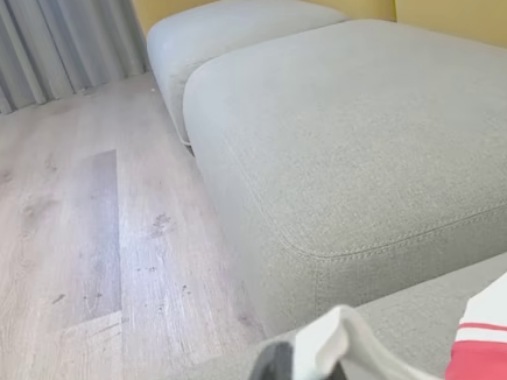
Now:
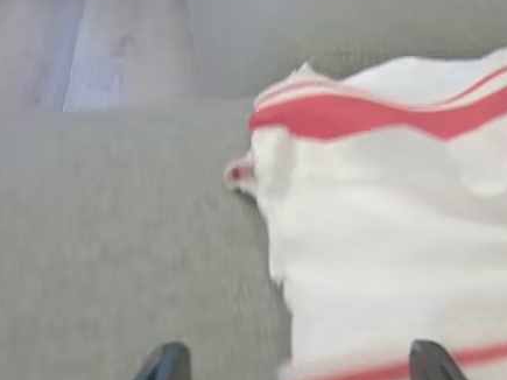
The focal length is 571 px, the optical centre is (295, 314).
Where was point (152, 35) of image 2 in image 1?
[179, 209]
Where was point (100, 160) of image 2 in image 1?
out of view
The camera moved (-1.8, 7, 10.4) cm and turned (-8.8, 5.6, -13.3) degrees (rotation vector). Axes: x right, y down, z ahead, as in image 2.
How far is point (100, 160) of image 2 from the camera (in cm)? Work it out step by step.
Match in image 1: out of view, so can't triangulate
Depth: about 22.6 cm
